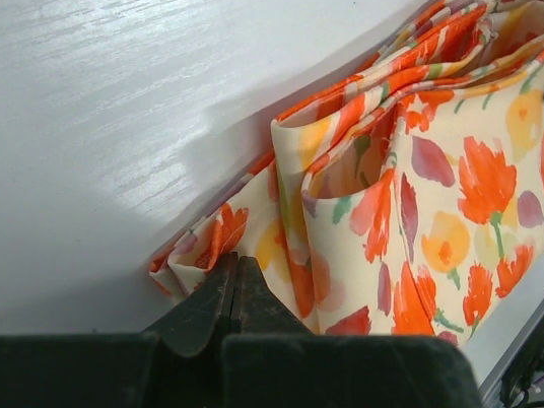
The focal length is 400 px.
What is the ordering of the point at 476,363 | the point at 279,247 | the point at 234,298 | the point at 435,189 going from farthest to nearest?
the point at 476,363 → the point at 435,189 → the point at 279,247 → the point at 234,298

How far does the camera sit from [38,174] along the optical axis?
0.098m

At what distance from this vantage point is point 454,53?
0.608 ft

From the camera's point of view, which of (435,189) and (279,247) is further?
(435,189)

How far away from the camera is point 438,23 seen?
17.5cm

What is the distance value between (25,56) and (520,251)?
9.38 inches

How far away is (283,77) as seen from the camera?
143 millimetres

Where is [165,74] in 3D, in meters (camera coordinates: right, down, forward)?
(-0.031, -0.037, 0.114)

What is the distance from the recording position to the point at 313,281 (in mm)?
144

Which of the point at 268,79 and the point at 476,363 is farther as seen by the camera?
the point at 476,363

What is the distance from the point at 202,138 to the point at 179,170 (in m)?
0.013

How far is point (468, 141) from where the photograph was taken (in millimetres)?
190

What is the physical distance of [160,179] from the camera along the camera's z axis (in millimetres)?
121

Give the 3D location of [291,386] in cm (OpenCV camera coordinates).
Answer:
(0.2, 1.4, 3.1)

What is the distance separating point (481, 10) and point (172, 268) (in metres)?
0.176

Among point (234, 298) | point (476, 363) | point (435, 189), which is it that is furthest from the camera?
point (476, 363)

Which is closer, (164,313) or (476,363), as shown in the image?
(164,313)

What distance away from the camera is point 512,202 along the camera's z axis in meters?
0.210

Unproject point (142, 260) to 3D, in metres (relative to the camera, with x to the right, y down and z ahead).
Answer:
(-0.041, 0.018, 0.124)

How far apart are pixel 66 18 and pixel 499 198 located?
8.00 inches

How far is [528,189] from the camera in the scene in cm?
21.6

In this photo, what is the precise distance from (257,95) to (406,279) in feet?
0.334

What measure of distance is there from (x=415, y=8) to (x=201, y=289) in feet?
0.516
